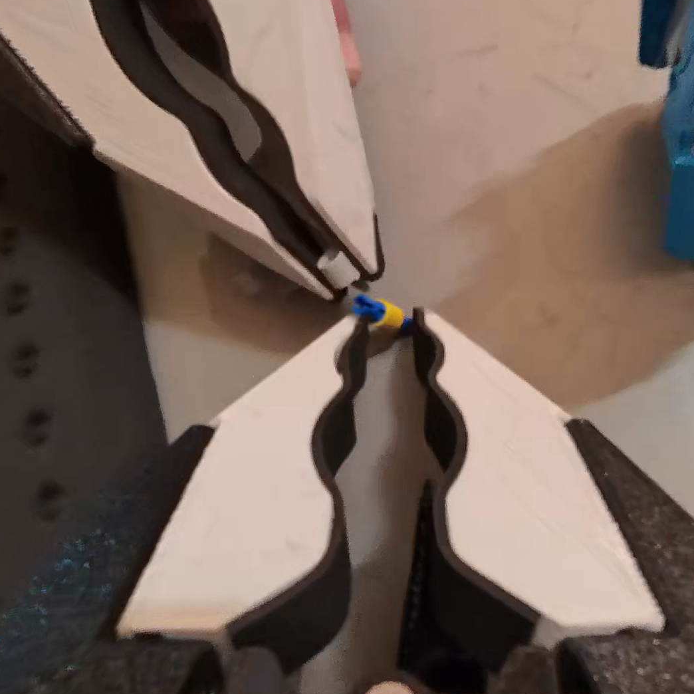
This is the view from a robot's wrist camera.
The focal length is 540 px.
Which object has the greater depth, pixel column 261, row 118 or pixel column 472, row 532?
pixel column 261, row 118
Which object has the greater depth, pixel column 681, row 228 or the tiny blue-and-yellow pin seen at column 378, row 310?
tiny blue-and-yellow pin seen at column 378, row 310
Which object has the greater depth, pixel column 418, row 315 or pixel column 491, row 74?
pixel column 491, row 74
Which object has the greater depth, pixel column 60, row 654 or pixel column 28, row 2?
pixel column 28, row 2
